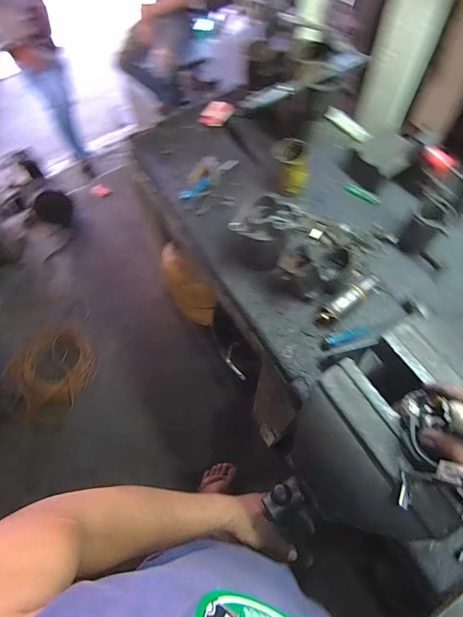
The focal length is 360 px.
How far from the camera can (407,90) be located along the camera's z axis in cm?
99.2

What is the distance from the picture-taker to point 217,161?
977 millimetres

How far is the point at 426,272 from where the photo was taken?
83.3cm

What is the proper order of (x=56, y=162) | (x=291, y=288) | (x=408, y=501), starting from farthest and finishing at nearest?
(x=56, y=162), (x=291, y=288), (x=408, y=501)

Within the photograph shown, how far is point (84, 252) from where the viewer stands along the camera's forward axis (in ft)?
6.39

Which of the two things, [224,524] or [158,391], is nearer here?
[224,524]

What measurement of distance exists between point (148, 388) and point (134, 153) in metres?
0.93

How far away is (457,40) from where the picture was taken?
111.4 cm

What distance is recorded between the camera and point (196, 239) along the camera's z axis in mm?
887

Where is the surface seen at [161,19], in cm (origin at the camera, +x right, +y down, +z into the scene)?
(-44.7, -183.2, 226.4)

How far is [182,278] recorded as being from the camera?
1.23 m

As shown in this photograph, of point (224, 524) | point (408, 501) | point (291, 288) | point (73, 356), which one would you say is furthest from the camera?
point (73, 356)

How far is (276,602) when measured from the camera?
1.143 feet

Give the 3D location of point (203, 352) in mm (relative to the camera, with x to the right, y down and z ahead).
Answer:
(-122, 188, 1552)

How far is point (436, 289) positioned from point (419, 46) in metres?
0.62

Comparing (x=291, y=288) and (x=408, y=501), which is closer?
(x=408, y=501)

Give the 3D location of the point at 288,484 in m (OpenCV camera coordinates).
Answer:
(0.083, 0.256, 0.531)

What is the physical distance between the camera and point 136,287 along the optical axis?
169.8 cm

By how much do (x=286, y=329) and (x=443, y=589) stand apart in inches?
18.87

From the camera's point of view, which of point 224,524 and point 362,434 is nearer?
point 362,434

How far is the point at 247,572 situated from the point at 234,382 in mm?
1117

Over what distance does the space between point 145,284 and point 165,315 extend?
0.19 metres

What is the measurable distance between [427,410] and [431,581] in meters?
0.37
